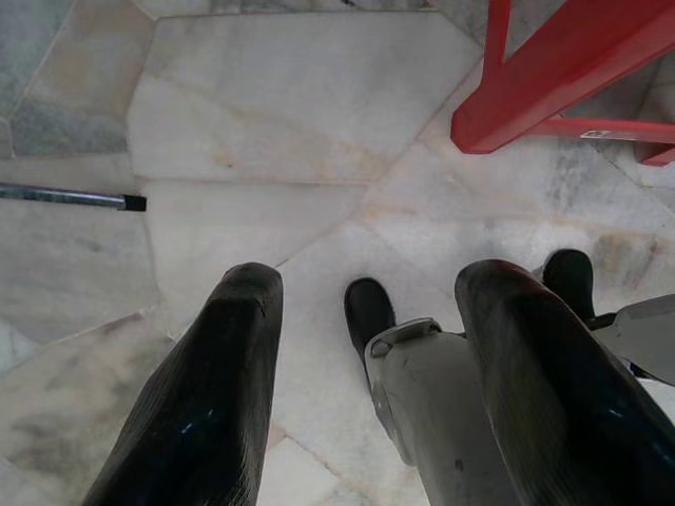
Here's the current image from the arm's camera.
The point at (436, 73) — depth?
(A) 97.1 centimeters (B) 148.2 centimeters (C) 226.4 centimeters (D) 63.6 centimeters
D
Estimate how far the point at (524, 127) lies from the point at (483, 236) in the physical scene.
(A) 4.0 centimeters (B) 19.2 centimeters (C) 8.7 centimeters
B
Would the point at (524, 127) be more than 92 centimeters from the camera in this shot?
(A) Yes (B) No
B
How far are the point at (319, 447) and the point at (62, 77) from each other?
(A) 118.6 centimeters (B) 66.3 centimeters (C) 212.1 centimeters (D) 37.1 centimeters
B
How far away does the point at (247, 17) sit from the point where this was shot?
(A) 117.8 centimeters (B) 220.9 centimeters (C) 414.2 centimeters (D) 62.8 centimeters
D
